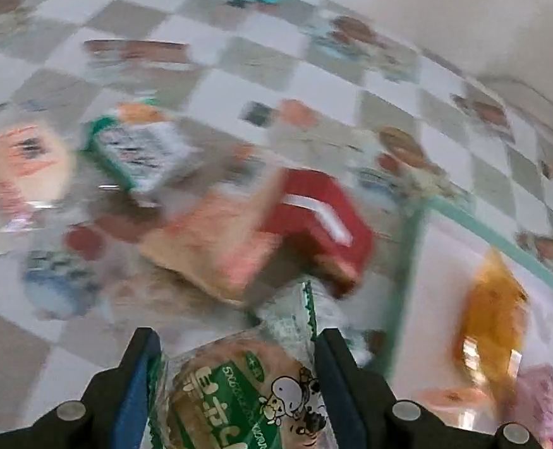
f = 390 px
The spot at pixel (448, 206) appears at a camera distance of 28 centimetres.
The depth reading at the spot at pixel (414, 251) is 26 centimetres.
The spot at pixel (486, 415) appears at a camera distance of 24 centimetres.
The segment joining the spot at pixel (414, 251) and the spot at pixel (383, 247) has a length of 3 centimetres.
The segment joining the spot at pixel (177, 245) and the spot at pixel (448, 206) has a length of 20 centimetres.
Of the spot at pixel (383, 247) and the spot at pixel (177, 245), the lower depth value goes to the spot at pixel (177, 245).
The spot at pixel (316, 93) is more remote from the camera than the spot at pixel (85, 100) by 7 centimetres.
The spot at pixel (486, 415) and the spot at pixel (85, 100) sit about 39 centimetres from each other.
